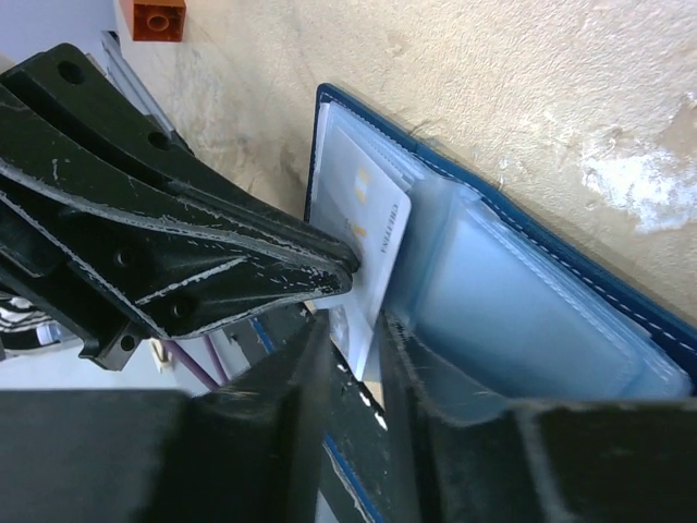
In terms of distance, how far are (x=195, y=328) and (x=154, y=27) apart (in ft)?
0.732

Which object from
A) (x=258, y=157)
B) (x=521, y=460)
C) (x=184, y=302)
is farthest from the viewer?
(x=258, y=157)

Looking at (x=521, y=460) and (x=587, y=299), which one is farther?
(x=587, y=299)

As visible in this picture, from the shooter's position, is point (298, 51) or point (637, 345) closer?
point (637, 345)

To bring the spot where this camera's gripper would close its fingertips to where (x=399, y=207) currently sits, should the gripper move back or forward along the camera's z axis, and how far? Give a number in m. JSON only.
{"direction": "back", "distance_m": 0.021}

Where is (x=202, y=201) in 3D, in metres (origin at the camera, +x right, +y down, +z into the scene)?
(-0.052, -0.022, 0.143)

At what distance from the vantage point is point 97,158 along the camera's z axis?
0.434 ft

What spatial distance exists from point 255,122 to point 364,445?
0.178 m

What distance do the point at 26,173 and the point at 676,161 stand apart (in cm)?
15.8

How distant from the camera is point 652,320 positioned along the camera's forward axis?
3.52 inches

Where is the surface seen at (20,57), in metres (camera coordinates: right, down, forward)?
(-0.383, -0.240, 0.482)

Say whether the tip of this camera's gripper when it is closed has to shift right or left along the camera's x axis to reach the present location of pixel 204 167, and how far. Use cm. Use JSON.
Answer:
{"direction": "left", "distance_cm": 5.2}

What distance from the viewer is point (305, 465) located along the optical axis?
0.303 feet

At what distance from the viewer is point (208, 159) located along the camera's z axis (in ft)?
1.030

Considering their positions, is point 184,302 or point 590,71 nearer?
point 590,71

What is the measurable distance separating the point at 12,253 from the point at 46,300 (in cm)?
2.4

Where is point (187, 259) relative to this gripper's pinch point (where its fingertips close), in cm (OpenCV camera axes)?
(-6.0, -2.1, 0.5)

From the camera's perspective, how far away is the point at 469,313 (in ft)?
0.405

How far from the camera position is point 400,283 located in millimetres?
148

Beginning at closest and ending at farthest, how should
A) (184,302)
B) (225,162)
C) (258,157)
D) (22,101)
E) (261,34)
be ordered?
1. (22,101)
2. (184,302)
3. (261,34)
4. (258,157)
5. (225,162)

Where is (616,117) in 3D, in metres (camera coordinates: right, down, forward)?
(0.053, -0.031, 0.087)

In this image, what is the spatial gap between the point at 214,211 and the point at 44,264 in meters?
0.057

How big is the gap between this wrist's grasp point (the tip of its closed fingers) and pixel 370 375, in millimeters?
40

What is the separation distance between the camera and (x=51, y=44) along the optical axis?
491mm

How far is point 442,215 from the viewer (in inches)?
4.88

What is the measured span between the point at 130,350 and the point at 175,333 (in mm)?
18

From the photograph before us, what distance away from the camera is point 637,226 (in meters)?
0.089
